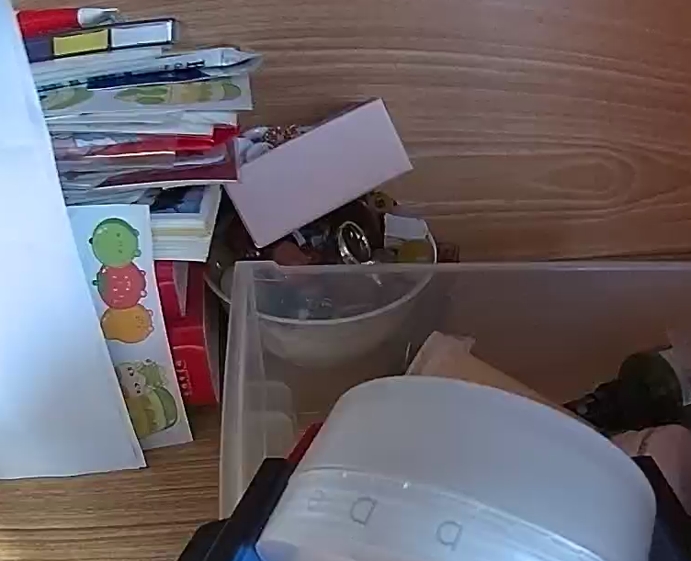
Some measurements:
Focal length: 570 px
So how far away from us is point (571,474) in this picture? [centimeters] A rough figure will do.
Point (571,474) sits about 7 centimeters away.
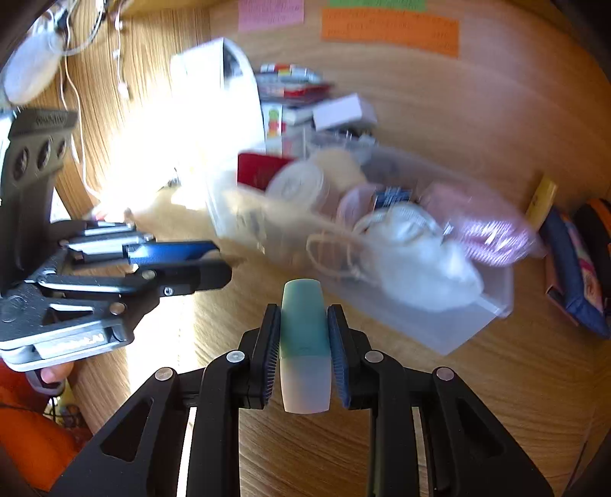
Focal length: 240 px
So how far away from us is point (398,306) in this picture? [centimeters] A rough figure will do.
Point (398,306) sits about 15 centimeters away.
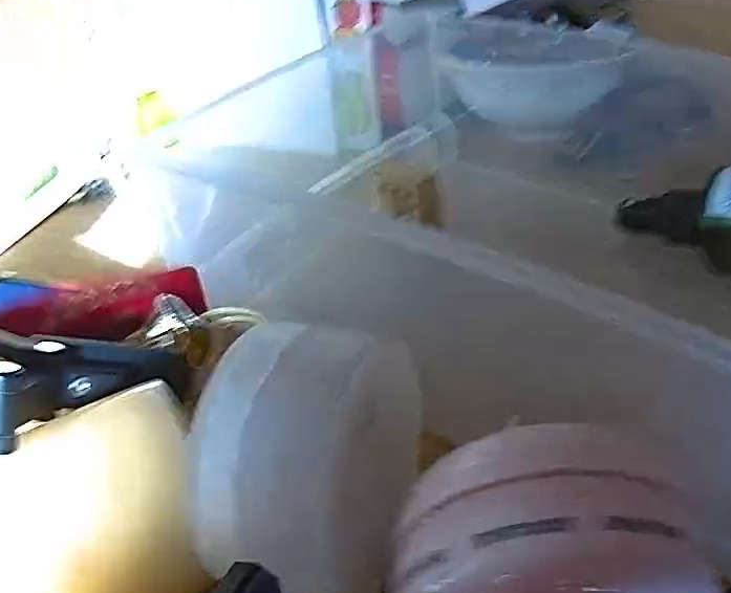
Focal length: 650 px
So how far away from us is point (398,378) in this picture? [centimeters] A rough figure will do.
Point (398,378) sits about 14 centimeters away.
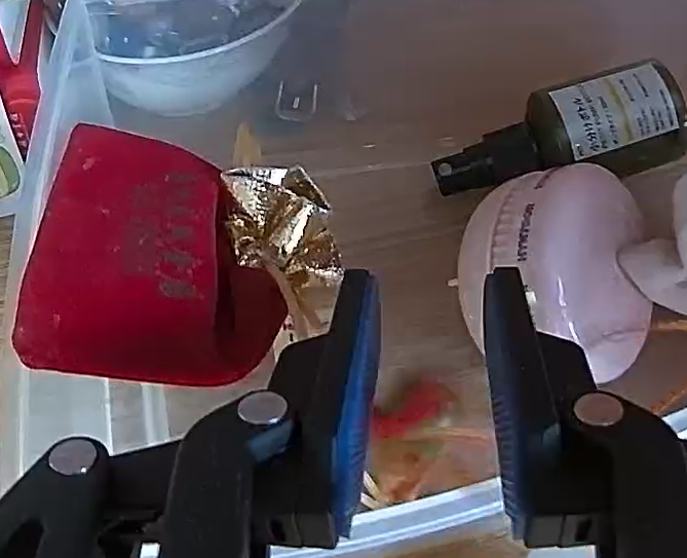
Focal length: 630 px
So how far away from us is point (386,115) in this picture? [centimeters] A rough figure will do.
Point (386,115) sits about 24 centimeters away.
